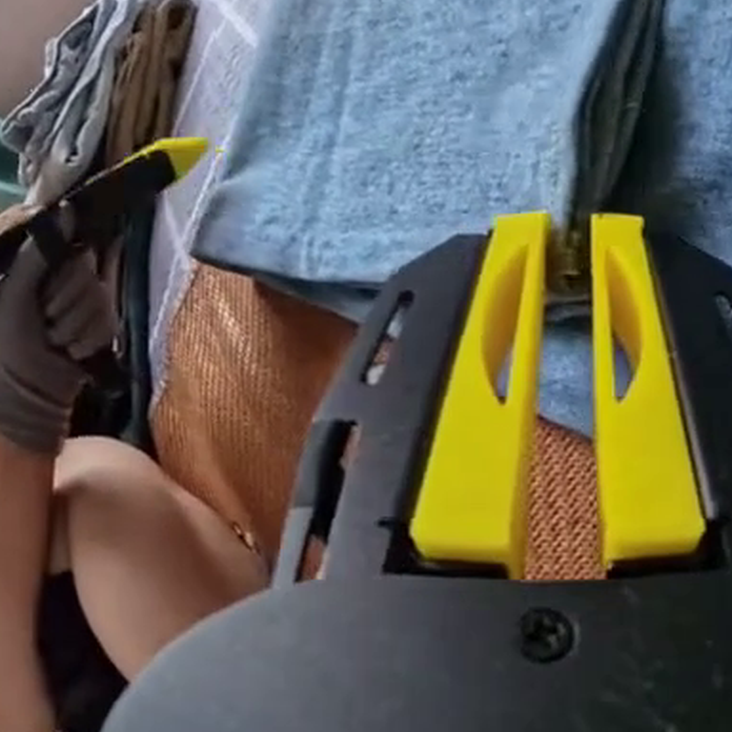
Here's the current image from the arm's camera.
Query: Camera-to-pixel <168, 206> range? Report lengths in m. Digits only.
Result: 0.574
Query: How far away from the viewer does pixel <727, 100> sit? Report lengths in m. Digits only.
Result: 0.130
Query: From the camera, how far is pixel <204, 307>? Report lengths in m. Digits only.
Result: 0.480
Query: How far does the camera sit from pixel <187, 426>? Report lengths in m. Digits only.
Result: 0.512
Query: Could you work out the distance between pixel <168, 206> and pixel <710, 132>? Report lengths in m. Digits only.
Result: 0.554
Query: the depth at pixel <710, 132>? Report lengths in m. Digits only.
Result: 0.137
